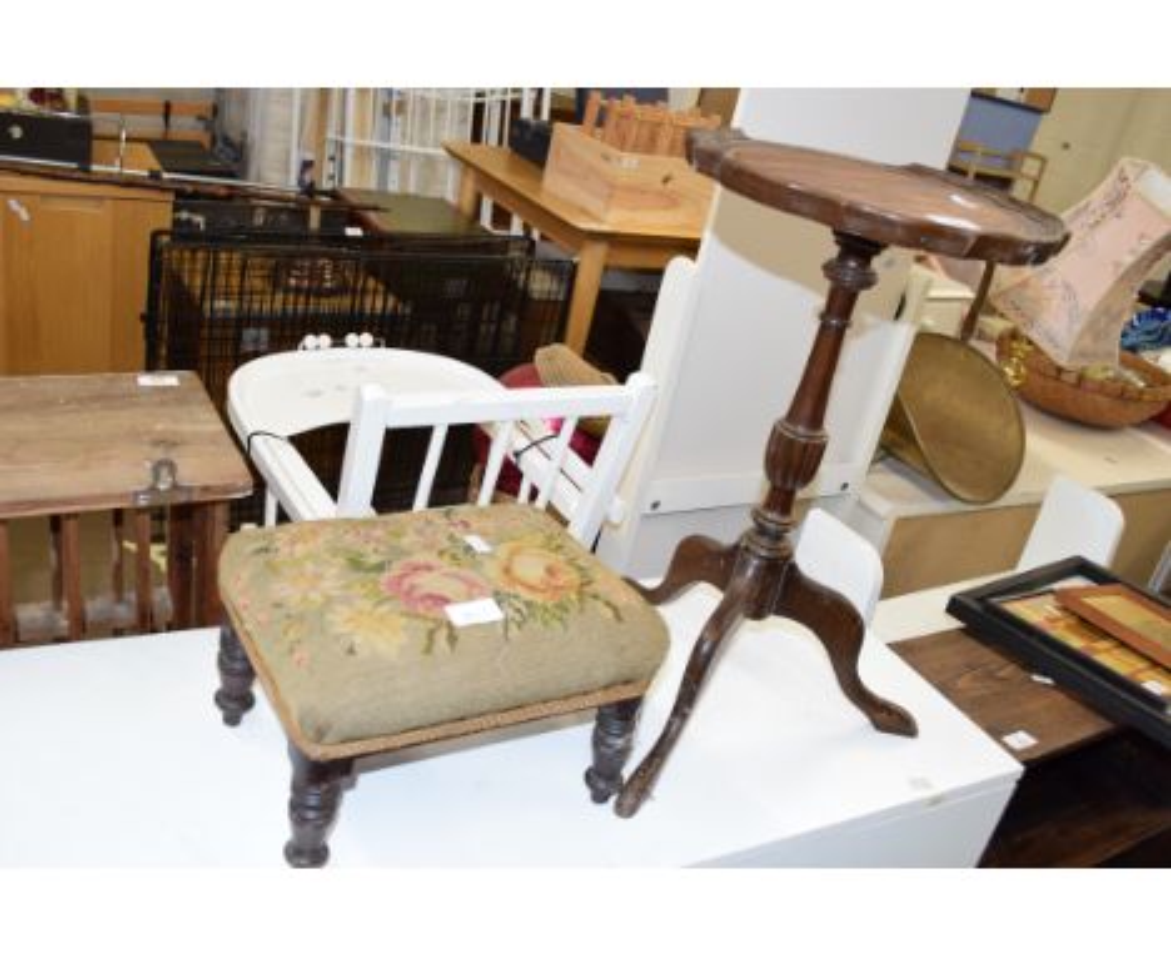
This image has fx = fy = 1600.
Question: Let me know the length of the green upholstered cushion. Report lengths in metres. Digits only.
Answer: 0.38

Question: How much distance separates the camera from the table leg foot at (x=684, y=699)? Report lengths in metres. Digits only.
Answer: 1.58

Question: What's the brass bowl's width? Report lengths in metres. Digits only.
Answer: 0.27

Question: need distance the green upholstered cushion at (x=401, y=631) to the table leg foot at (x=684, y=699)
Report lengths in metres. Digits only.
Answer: 0.34

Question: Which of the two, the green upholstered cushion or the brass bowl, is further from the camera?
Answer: brass bowl

